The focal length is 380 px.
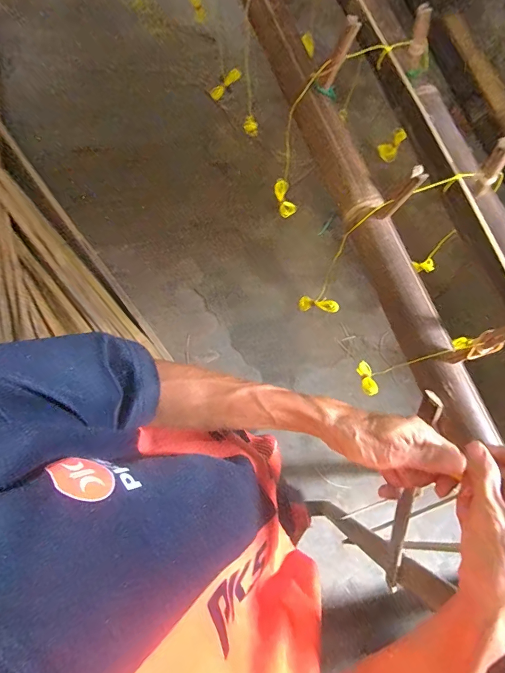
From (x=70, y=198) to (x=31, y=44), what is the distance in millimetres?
477

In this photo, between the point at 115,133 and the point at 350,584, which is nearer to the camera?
the point at 350,584

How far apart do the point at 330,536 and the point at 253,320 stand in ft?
2.40

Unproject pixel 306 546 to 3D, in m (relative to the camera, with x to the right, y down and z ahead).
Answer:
(0.167, 0.648, 1.187)

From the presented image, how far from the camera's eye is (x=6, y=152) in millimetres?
1372

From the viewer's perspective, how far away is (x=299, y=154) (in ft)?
4.16

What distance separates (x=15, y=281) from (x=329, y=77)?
1203 millimetres

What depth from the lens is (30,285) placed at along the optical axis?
1.30m

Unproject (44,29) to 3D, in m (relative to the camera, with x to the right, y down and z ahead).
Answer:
(-0.660, -0.975, 1.222)

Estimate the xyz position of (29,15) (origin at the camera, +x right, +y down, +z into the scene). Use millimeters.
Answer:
(-705, -1012, 1214)

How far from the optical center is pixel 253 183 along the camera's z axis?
1.38 metres

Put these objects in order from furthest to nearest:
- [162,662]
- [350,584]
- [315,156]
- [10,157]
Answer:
1. [10,157]
2. [315,156]
3. [350,584]
4. [162,662]

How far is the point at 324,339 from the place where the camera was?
132.1 centimetres

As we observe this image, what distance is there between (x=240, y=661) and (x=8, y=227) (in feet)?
4.64

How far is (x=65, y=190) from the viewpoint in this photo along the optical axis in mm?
1415

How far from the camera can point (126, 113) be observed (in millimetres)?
1371

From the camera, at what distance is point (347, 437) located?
32.6cm

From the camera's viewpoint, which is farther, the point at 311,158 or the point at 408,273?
the point at 311,158

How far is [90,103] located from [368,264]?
1.34 metres

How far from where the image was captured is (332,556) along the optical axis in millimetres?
1162

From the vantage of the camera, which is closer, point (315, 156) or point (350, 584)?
point (350, 584)

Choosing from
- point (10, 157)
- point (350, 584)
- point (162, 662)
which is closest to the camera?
point (162, 662)

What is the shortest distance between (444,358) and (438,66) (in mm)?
1694
